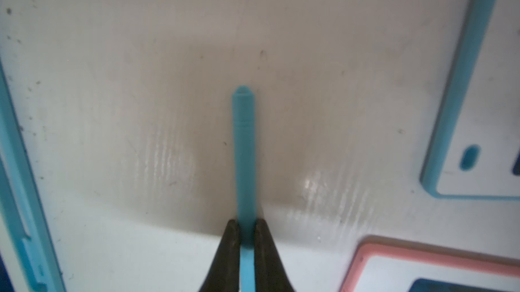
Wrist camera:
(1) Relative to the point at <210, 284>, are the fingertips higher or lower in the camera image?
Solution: higher
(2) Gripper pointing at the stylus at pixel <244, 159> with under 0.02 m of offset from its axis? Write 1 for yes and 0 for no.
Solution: 0
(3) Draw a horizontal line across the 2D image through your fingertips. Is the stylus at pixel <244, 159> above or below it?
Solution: above
